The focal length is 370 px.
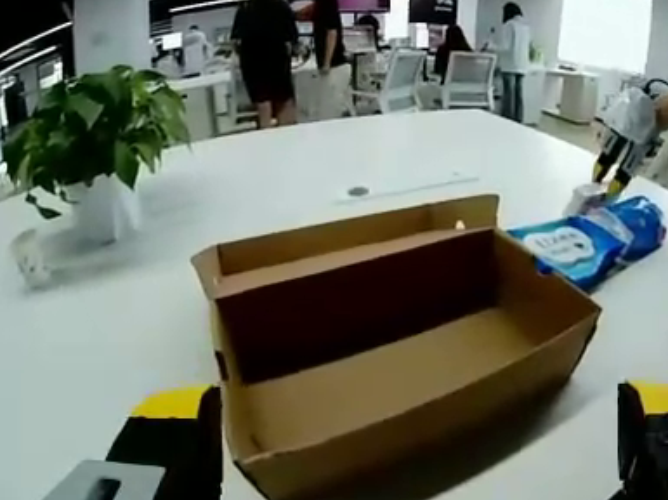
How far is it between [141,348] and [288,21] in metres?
2.838

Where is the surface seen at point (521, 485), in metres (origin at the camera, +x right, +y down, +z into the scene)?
(0.129, 0.185, 0.211)

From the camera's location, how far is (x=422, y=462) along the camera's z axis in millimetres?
248

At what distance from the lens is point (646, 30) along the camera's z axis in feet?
9.499

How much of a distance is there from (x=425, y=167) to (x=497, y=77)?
127.55 inches

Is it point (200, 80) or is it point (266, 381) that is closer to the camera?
point (266, 381)

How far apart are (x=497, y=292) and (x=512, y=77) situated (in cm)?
360.1

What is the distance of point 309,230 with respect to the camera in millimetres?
471

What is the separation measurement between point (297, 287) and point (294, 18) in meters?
2.892

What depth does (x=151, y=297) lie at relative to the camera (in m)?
0.453

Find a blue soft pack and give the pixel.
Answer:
[590, 238]

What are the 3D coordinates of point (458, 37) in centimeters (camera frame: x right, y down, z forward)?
(110.2, -204.4, 293.3)

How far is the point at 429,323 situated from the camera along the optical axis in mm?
372

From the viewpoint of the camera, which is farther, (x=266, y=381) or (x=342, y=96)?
(x=342, y=96)

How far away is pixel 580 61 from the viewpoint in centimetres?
408.9

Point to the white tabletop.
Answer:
(11, 351)

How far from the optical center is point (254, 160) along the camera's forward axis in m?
0.874

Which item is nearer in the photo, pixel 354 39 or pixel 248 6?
pixel 248 6

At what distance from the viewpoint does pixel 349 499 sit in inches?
9.06
